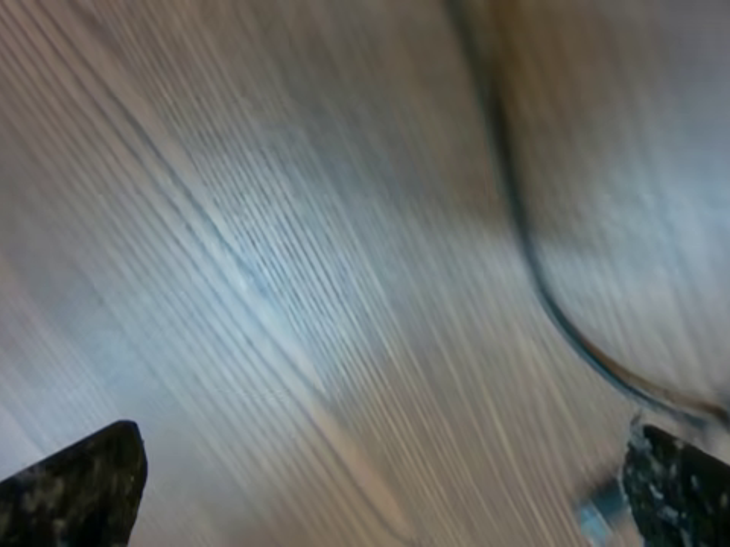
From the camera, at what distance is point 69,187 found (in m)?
0.229

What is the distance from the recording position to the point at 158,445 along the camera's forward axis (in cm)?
28.4

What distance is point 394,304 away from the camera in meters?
0.207

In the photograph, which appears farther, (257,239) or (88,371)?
(88,371)

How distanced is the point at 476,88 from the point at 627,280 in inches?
3.46

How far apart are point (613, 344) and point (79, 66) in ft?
0.785

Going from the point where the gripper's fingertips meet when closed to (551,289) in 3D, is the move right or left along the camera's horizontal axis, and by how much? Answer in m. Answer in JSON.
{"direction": "right", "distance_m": 0.068}

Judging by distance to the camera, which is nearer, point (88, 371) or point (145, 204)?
point (145, 204)

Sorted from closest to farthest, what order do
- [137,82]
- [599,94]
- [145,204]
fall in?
[599,94] < [137,82] < [145,204]

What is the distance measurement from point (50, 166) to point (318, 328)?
0.141 metres

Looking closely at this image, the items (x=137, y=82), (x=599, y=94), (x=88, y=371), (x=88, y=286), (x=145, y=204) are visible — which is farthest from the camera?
(x=88, y=371)

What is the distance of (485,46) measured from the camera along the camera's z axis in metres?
0.159

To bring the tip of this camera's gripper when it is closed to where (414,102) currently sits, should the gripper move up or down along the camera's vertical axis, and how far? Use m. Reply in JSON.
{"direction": "up", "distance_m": 0.094}

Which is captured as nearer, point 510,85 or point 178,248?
point 510,85

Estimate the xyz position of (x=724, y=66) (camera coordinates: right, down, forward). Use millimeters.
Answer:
(109, -63, 143)

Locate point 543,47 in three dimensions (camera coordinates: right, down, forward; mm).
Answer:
(57, -72, 155)

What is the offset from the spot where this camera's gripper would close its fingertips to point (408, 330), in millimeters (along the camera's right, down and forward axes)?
(15, -10, 114)

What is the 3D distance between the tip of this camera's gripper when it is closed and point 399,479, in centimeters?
16.5

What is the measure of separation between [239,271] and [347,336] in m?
0.056

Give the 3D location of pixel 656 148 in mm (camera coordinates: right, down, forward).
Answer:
(96, -41, 157)

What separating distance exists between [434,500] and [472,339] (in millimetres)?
96

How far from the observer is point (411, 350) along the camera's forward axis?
213 millimetres

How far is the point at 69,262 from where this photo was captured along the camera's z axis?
248mm

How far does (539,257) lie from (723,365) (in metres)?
0.081

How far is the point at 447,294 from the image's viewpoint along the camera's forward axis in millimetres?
198

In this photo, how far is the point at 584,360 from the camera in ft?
0.632

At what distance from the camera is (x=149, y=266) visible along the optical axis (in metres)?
0.234
